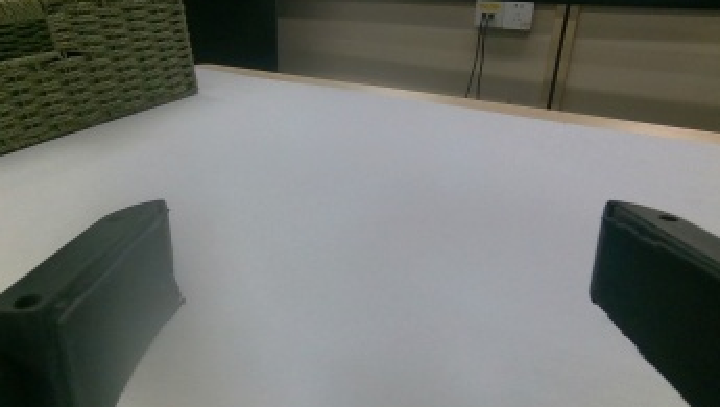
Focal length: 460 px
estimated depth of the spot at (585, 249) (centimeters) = 25.8
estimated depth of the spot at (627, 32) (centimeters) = 127.5
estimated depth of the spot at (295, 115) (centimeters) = 45.3
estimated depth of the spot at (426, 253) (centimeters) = 25.4
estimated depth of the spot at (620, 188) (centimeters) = 31.7
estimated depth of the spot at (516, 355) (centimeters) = 19.3
